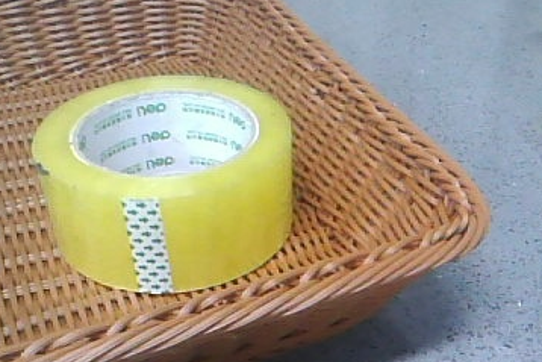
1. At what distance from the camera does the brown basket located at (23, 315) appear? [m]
0.310 m
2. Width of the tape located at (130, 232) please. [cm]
10.2 cm
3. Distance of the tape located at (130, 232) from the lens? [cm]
30.0 cm
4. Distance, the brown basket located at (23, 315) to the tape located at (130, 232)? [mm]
58 mm
